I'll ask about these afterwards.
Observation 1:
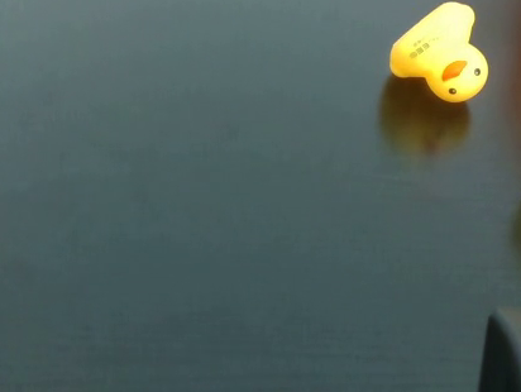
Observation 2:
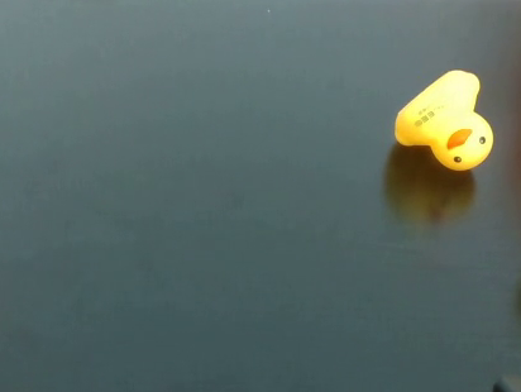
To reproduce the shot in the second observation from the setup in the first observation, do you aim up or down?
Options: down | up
up

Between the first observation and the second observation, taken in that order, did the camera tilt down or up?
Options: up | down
up

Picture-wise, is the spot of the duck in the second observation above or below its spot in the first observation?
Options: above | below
below

